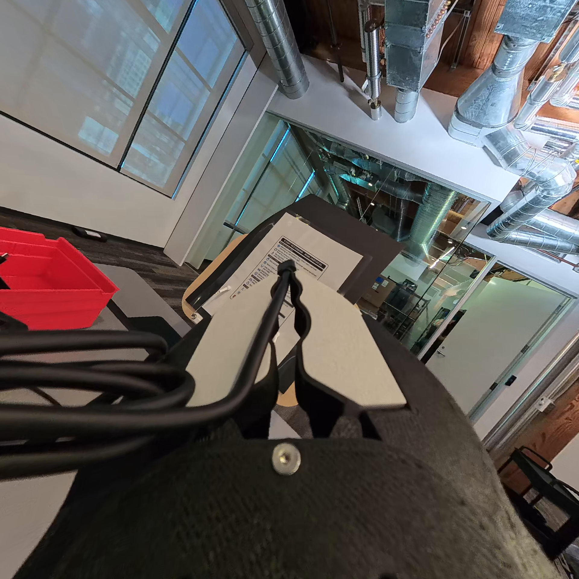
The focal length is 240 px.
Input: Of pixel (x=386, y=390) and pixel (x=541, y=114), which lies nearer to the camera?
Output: Pixel (x=386, y=390).
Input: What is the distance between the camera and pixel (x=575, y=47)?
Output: It's about 1.33 metres away.
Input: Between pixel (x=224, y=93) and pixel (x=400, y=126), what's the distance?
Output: That's roughly 2.20 metres.
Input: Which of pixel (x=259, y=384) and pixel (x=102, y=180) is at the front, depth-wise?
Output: Closer: pixel (x=259, y=384)
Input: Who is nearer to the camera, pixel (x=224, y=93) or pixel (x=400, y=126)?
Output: Pretty sure it's pixel (x=400, y=126).
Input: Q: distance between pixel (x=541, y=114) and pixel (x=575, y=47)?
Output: 1.15 metres or so.
